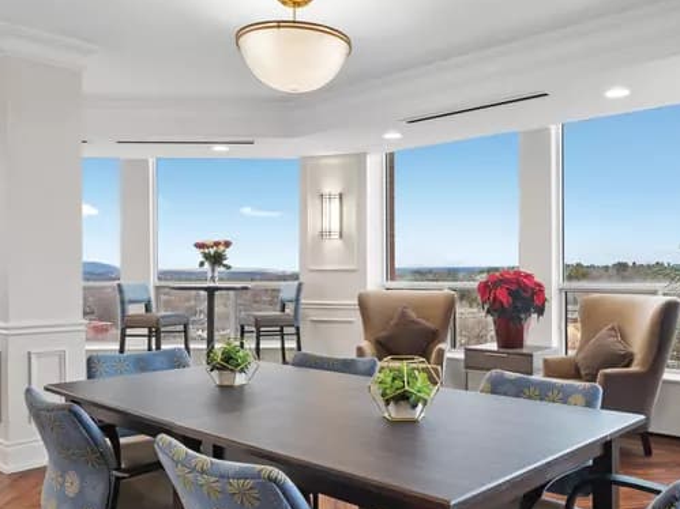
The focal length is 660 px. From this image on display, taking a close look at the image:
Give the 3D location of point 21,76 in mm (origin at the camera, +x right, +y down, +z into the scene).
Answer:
(-1919, -1074, 4198)

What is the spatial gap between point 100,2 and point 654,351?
150 inches

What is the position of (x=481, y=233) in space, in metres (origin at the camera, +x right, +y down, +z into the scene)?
(1.35, -0.20, 6.12)

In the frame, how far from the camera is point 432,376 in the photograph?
202 centimetres

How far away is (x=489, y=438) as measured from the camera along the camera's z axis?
1685mm

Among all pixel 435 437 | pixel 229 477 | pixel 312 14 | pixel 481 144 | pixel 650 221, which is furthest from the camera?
pixel 481 144

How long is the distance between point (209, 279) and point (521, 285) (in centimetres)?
333

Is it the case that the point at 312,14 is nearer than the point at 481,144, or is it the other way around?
the point at 312,14

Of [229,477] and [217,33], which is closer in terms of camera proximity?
[229,477]

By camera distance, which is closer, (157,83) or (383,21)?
(383,21)

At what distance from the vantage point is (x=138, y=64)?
4857 mm

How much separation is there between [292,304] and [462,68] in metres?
3.10

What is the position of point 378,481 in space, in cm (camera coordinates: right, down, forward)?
(8, 47, 135)

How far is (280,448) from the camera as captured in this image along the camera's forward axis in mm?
1622

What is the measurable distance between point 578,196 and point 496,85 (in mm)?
1563

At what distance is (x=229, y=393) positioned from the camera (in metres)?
2.36

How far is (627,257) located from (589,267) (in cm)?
32

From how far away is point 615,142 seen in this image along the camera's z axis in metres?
5.24

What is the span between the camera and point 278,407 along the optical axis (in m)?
2.11

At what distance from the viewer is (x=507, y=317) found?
4.83m

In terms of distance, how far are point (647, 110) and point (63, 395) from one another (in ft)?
15.0

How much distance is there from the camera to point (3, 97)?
13.7 ft

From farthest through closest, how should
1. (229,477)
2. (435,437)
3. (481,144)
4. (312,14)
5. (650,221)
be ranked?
(481,144)
(650,221)
(312,14)
(435,437)
(229,477)
